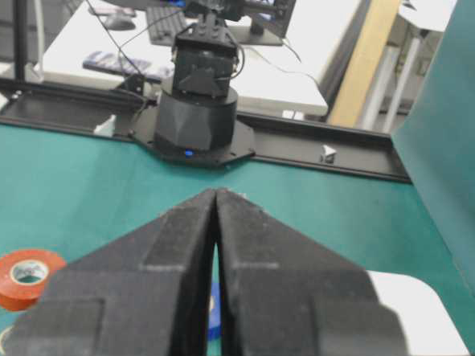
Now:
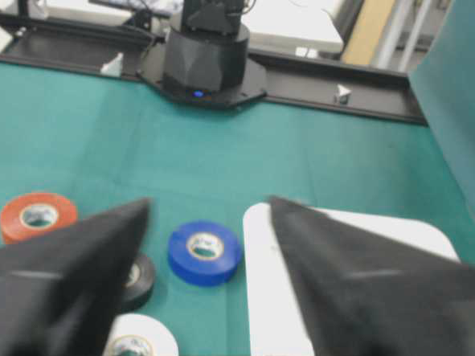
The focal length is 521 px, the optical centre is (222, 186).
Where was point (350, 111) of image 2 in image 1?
[337, 169]
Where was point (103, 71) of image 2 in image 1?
[96, 131]
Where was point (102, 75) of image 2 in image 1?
[95, 135]
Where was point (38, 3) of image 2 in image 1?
[35, 68]
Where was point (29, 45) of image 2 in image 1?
[24, 107]
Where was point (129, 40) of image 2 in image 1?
[122, 103]
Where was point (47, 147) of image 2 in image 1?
[38, 205]
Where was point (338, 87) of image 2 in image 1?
[324, 147]
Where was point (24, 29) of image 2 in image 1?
[20, 92]
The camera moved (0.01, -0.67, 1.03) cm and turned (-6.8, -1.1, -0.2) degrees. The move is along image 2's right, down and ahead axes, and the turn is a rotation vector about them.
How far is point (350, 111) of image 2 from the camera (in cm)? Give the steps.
Same point in image 1: (337, 169)
Lens distortion: small
Corrected for the turn = (337, 169) rotated by (6.8, 1.1, 0.2) degrees = (349, 107)
Disparity in y = 107 - 111 = -4 px, too small to triangulate
Estimated depth: about 80.7 cm
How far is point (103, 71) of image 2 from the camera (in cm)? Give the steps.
Same point in image 1: (96, 131)
Lens distortion: small
Corrected for the turn = (96, 131) rotated by (6.8, 1.1, 0.2) degrees = (104, 67)
Disparity in y = 67 - 71 = -4 px, too small to triangulate
Estimated depth: about 76.4 cm
